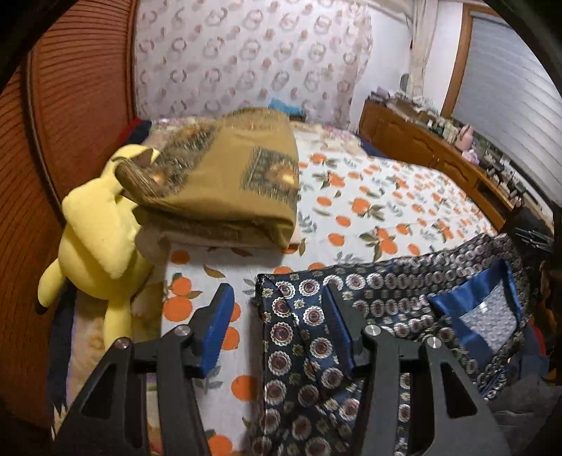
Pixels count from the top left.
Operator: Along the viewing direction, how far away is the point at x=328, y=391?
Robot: It's 109 millimeters away.
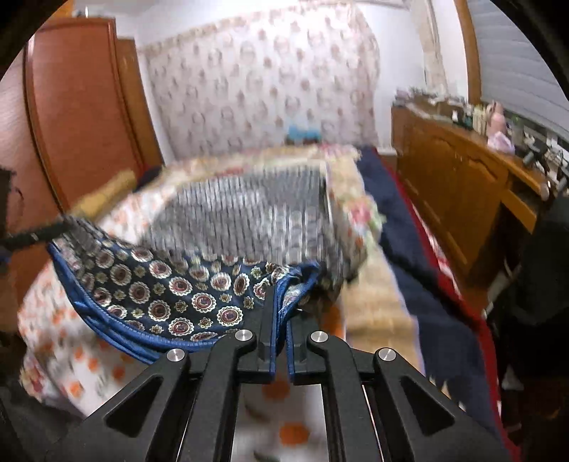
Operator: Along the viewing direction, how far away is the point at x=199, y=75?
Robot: It's 1638 millimeters away.
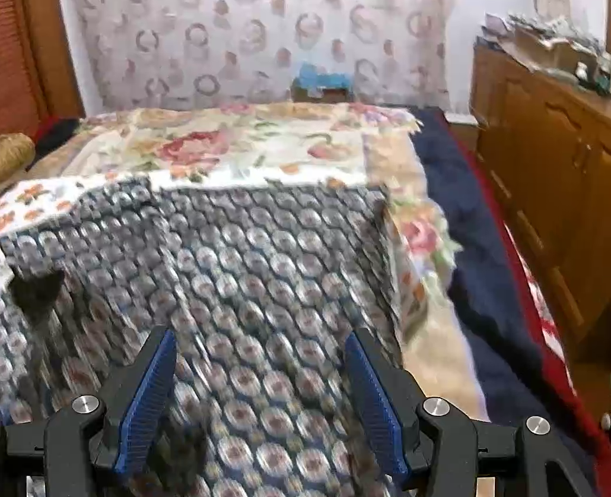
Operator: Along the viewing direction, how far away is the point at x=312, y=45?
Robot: It's 1834 millimeters away.
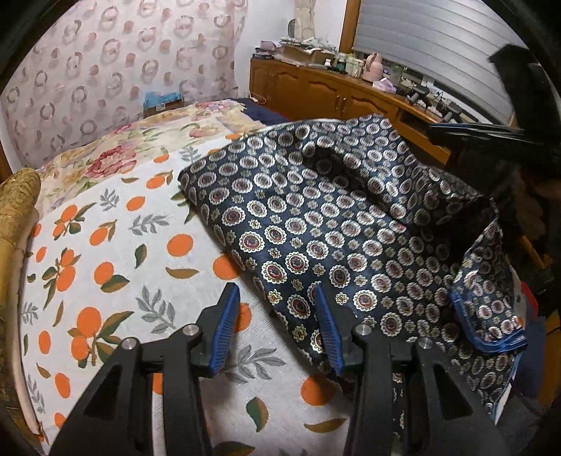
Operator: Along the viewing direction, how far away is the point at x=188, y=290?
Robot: It's 133 millimeters away.
